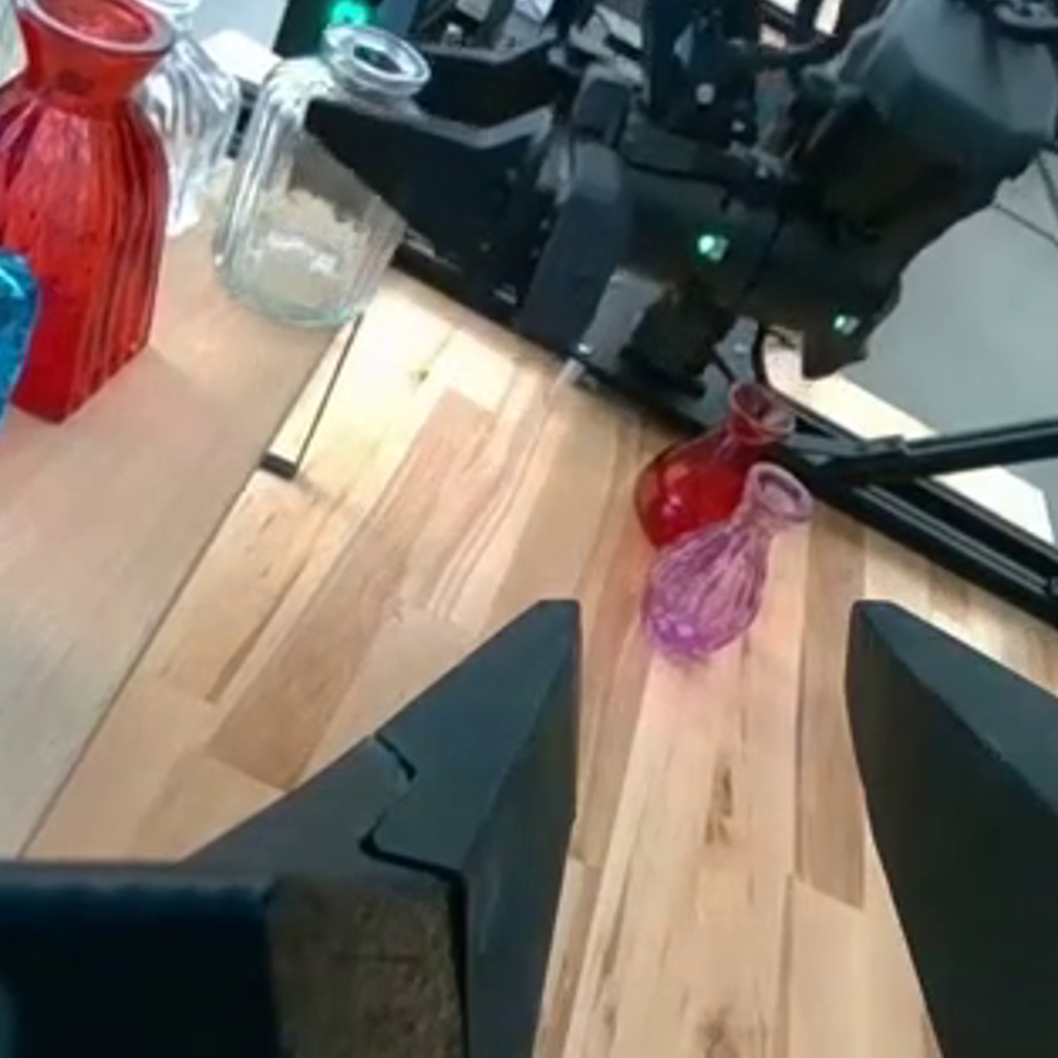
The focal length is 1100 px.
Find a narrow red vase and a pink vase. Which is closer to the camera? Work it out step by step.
Narrow red vase: at (695, 473), depth ≈ 61.6 cm
Pink vase: at (709, 567), depth ≈ 55.8 cm
Compare the depths: 55.8 < 61.6
Answer: pink vase
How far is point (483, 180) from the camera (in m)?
0.330
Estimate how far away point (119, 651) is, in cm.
27.0
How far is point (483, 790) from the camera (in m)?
0.068
